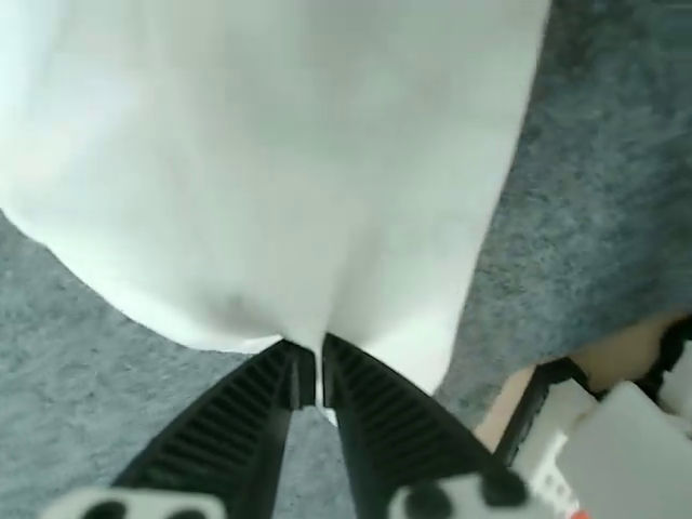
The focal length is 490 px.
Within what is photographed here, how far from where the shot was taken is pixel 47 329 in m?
0.159

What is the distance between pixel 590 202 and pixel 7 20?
17.1cm

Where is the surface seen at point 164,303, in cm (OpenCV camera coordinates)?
(-5.3, 1.3, 14.5)

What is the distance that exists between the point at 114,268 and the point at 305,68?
0.077 meters

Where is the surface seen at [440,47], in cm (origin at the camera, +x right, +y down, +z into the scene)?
(2.5, -5.6, 12.8)

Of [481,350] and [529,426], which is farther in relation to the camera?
[529,426]

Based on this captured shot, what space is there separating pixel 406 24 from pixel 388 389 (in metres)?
0.090

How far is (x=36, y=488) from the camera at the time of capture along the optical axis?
0.620 ft

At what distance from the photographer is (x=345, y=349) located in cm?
12.0

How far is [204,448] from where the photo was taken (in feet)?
0.290

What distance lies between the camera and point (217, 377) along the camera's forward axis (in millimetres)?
175

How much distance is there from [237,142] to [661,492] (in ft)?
0.532

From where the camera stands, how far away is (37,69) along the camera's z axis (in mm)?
119

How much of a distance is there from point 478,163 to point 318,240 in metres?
0.052

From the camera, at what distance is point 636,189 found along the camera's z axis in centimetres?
16.1

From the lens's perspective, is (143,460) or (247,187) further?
(247,187)

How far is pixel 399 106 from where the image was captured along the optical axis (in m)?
0.134

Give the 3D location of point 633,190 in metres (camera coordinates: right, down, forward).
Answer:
(0.095, -0.023, 0.161)

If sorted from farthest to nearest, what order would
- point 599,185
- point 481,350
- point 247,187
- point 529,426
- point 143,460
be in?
point 529,426 → point 481,350 → point 599,185 → point 247,187 → point 143,460

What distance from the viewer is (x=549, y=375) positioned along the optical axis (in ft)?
0.638

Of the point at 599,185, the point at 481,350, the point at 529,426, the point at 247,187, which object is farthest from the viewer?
the point at 529,426

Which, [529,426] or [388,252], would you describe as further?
[529,426]
